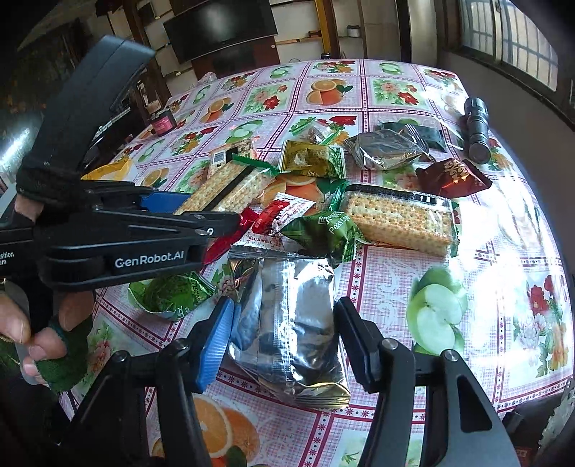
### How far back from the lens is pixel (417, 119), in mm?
243 millimetres

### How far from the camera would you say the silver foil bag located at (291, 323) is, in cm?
9.8 centimetres

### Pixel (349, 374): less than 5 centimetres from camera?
No

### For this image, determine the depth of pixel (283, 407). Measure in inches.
4.1 inches

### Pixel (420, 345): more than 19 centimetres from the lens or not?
No

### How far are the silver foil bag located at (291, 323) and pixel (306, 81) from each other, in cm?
42.6 centimetres

